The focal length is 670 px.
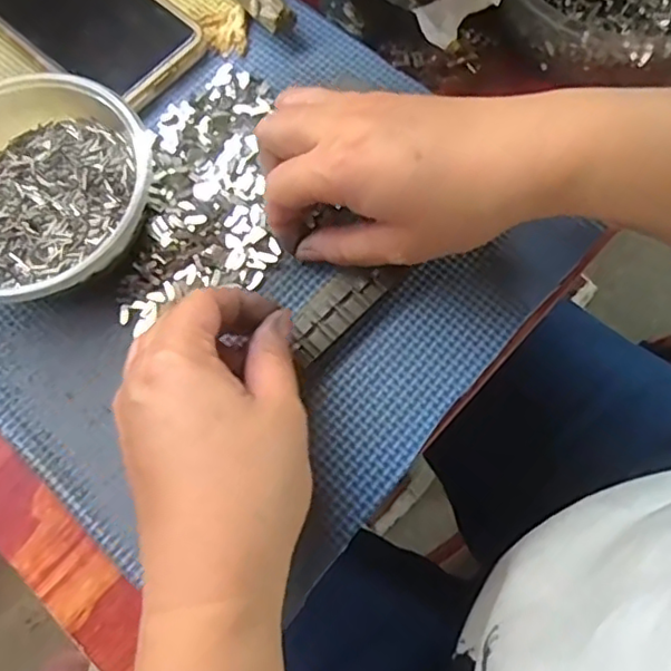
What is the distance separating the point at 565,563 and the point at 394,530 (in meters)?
0.70

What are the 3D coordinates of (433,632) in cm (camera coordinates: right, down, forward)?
(6.3, 19.0, 44.2)

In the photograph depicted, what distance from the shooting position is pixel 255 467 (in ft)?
0.74

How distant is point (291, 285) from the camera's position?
1.090 feet

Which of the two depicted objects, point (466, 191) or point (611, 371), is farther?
point (611, 371)

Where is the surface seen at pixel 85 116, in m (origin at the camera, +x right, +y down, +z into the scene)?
(-0.126, -0.111, 0.336)

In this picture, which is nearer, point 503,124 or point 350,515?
point 503,124

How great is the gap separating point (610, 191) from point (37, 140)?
0.27 metres

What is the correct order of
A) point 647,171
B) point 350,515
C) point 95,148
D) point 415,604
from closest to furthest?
point 647,171 → point 350,515 → point 95,148 → point 415,604

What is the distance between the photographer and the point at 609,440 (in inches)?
17.50

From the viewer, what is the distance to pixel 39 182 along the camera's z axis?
1.084 ft

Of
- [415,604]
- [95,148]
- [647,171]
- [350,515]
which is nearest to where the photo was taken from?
[647,171]

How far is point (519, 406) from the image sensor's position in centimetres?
47.2

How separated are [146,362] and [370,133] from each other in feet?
0.41

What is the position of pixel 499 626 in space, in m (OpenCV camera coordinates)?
(0.076, 0.134, 0.317)

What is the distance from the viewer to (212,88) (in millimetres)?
365

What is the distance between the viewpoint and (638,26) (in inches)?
13.44

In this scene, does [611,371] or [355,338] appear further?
[611,371]

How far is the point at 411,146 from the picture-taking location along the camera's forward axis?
0.855 ft

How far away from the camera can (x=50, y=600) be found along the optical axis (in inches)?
11.92

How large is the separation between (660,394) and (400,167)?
311 millimetres

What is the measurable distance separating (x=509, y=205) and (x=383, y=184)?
51 mm

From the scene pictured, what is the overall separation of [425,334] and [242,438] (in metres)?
0.13
